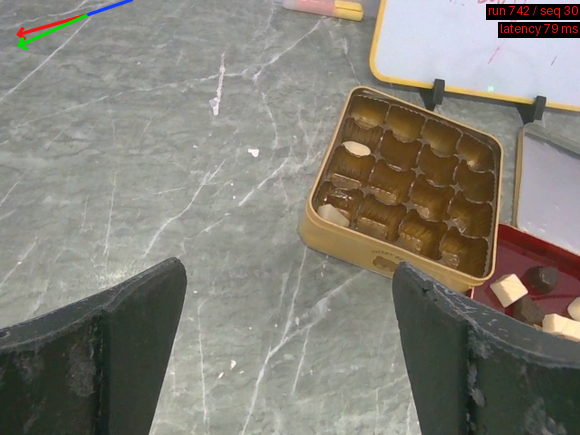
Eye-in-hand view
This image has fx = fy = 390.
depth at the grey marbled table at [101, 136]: 414 mm
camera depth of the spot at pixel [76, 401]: 80 mm
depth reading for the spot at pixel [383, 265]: 375 mm
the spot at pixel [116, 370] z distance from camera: 96 mm
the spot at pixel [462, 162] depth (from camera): 406 mm
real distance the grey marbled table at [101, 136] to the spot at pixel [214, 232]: 161 mm
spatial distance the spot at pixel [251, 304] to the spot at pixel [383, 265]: 131 mm
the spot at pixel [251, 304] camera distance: 358 mm
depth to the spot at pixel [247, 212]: 400 mm
